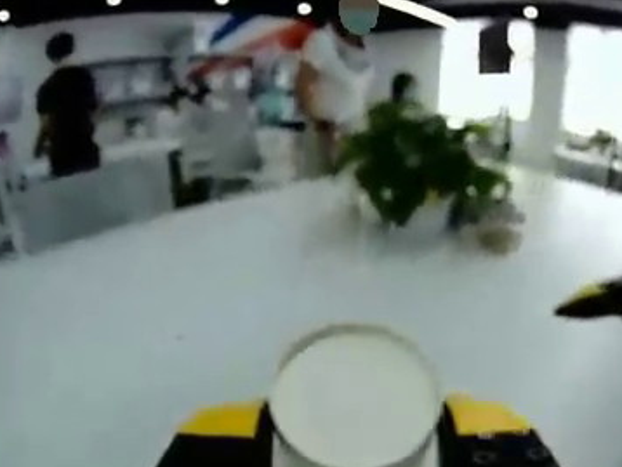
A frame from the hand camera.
How long would a straight line from pixel (525,98) to pixel (572,66) be? I need it in m. Number only.

0.88

What's the range from the camera to pixel (572,66)? I need it in m. Number only.

3.72

Depth estimate for pixel (525,98), please. I need it in m. Number only.

4.35

Between pixel (157,375) and pixel (221,56), how far is it? I need it in m. Number only.

5.18

I need the actual distance from pixel (179,174) to pixel (535,205), not the on-screen one. I need it in m. Number only.

2.44

Report the depth value at pixel (535,205). I need it in m. Number only.

1.12

Find the distance between pixel (221,56) and the camera. I need it in m. Number only.

4.72

How much distance separates the camera from pixel (150,132)? I need it in m. Number only.

4.41

